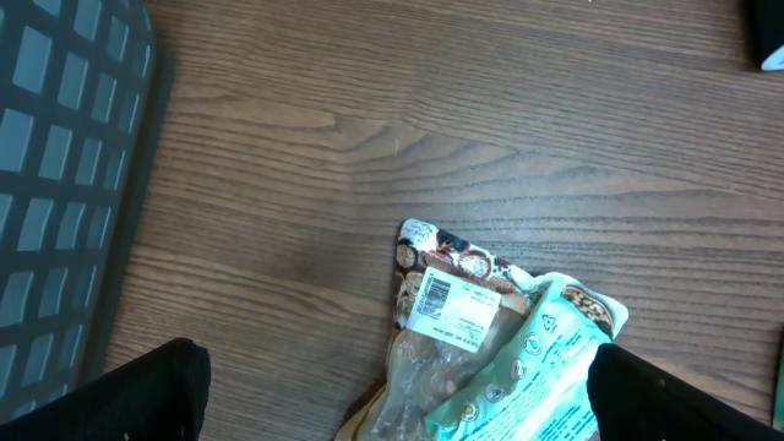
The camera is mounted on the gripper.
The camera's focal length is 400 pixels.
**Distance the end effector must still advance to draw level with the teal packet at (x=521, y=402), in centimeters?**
around 8.4cm

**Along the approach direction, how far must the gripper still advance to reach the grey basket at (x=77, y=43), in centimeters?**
around 13.6cm

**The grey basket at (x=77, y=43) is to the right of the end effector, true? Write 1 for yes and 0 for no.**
0

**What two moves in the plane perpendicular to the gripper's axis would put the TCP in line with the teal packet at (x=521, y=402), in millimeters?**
right by 72mm, down by 116mm

